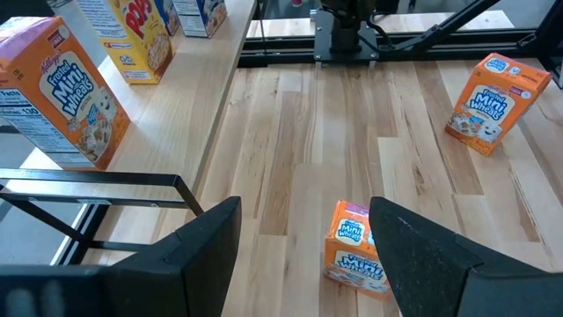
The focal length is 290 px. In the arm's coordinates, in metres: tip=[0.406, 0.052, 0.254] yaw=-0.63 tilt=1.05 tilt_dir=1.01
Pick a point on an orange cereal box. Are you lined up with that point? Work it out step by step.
Orange cereal box: at (59, 104)
Spot straight below the gripper: below the image
Gap right in the image ~ -0.196 m
Gap up in the image ~ 0.124 m
Image right, in the arm's axes = (cos(yaw), sin(yaw)) = (cos(-0.63), sin(-0.63)) = (0.808, -0.589)
Image up, in the arm's axes = (-sin(yaw), cos(yaw)) = (0.589, 0.808)
Move = gap right * image right + gap up * image up = -0.196 * (0.808, -0.589) + 0.124 * (0.589, 0.808) = (-0.085, 0.216) m
Goal = tip + move = (0.406, 0.052) + (-0.085, 0.216) = (0.321, 0.268) m
Length of the move = sqrt((-0.085)**2 + 0.216**2) = 0.232 m
Lined up (within 0.02 m)? 0.232 >= 0.02, so no
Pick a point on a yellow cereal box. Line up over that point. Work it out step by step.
Yellow cereal box: at (126, 20)
Spot straight below the gripper: below the image
Gap right in the image ~ -0.180 m
Gap up in the image ~ 0.249 m
Image right, in the arm's axes = (cos(yaw), sin(yaw)) = (cos(-0.63), sin(-0.63)) = (0.808, -0.589)
Image up, in the arm's axes = (-sin(yaw), cos(yaw)) = (0.589, 0.808)
Move = gap right * image right + gap up * image up = -0.180 * (0.808, -0.589) + 0.249 * (0.589, 0.808) = (0.001, 0.307) m
Goal = tip + move = (0.406, 0.052) + (0.001, 0.307) = (0.407, 0.359) m
Length of the move = sqrt(0.001**2 + 0.307**2) = 0.307 m
Lined up before moving (within 0.02 m)? 0.307 >= 0.02, so no
